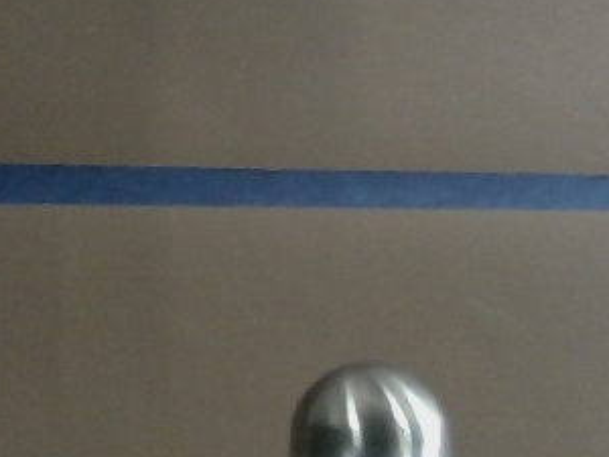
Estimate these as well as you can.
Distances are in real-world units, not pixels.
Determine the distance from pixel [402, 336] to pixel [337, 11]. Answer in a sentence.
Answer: Measured point to point, pixel [402, 336] and pixel [337, 11] are 88 millimetres apart.
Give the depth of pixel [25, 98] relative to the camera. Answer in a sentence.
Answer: The distance between the lens and pixel [25, 98] is 233 millimetres.
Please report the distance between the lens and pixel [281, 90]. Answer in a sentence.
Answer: Seen from the camera, pixel [281, 90] lies at a depth of 247 millimetres.
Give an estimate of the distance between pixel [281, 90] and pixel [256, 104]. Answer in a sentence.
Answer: Between pixel [281, 90] and pixel [256, 104], the distance is 8 millimetres.
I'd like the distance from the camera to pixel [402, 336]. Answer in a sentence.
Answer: From the lens, pixel [402, 336] is about 244 millimetres away.
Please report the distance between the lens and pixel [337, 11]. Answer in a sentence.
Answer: The camera sees pixel [337, 11] at a depth of 253 millimetres.
